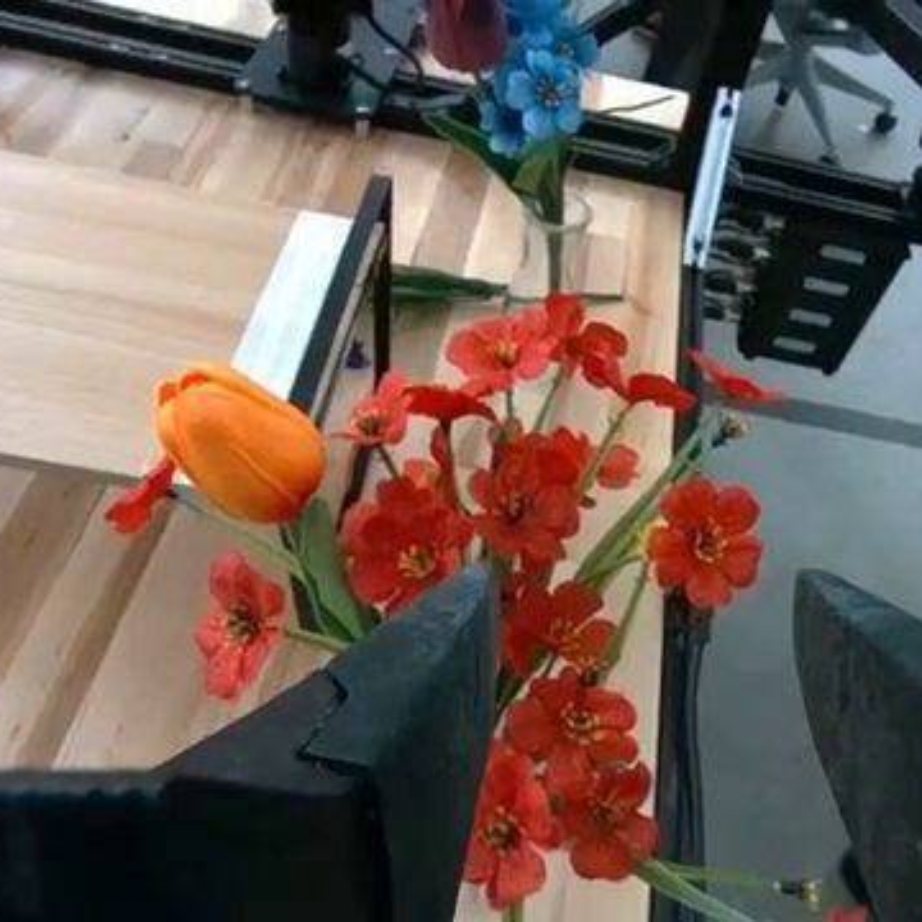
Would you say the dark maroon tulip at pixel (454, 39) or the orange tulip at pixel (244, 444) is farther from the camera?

the dark maroon tulip

